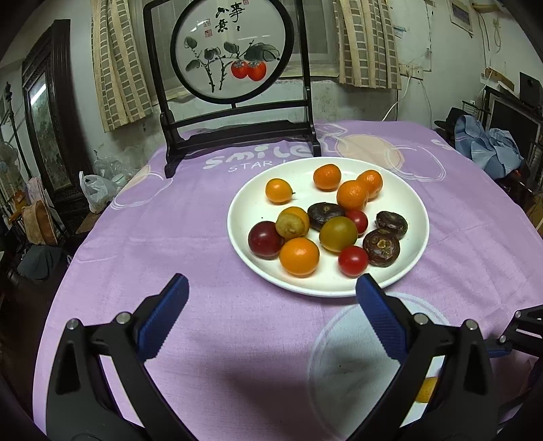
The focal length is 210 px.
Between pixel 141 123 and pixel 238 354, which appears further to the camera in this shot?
pixel 141 123

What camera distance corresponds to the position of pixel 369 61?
66.0cm

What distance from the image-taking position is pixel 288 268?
19.6 centimetres

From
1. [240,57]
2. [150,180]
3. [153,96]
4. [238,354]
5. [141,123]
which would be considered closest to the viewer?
[238,354]

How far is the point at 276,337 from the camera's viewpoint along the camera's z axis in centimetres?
16.5

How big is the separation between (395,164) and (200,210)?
1.251 feet

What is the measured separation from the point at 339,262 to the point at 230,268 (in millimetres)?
119

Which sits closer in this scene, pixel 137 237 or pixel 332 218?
pixel 332 218

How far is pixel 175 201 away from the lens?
0.34 m

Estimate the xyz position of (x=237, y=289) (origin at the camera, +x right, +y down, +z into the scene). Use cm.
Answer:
(-3.6, 7.8, 20.7)

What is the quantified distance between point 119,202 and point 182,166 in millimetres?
177

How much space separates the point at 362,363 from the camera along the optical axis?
0.13m

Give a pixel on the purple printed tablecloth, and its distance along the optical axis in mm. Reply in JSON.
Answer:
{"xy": [204, 210], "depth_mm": 314}

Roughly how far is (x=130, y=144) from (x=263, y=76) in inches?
43.70

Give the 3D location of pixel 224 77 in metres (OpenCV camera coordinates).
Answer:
(-0.105, -0.306, 0.383)

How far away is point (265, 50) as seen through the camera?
12.59 inches

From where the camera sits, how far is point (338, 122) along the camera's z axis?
546mm

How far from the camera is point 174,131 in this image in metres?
0.47
